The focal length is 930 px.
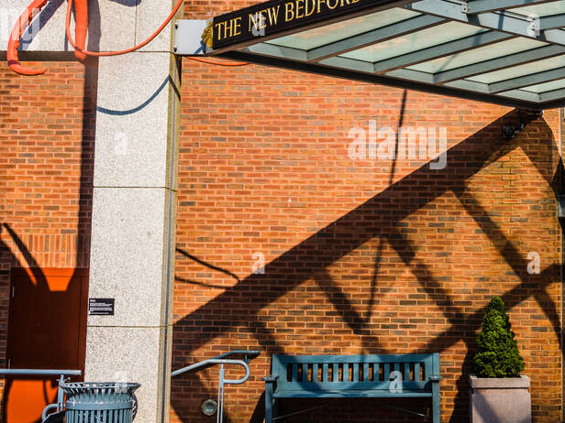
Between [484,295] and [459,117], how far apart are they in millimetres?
2358

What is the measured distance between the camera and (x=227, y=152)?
12.3 m

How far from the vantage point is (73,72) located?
41.2 feet

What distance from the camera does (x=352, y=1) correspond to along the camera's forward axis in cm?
734

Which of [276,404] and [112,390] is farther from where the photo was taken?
[276,404]

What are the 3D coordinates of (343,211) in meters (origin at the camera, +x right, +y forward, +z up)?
(0.80, 12.15, -0.01)

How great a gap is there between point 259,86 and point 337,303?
3.04m

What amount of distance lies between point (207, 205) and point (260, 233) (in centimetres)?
79

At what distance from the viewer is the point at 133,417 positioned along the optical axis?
29.0 feet

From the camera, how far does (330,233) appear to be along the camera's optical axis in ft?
39.8

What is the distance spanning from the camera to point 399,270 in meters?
12.0

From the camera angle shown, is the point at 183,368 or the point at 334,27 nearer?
the point at 334,27

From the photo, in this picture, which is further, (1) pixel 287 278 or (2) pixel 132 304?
(1) pixel 287 278

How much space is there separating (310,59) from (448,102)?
3.40m

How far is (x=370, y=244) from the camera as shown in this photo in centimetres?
1206

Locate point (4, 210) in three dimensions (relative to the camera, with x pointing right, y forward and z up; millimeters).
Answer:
(-3597, 12661, 25)

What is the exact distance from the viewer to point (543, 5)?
7.69m

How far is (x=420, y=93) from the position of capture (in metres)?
12.2

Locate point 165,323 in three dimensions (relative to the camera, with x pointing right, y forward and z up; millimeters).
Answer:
(-1103, 9127, -1073)

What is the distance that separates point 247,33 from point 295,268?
4539 millimetres

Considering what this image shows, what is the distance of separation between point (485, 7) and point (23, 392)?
8010 millimetres
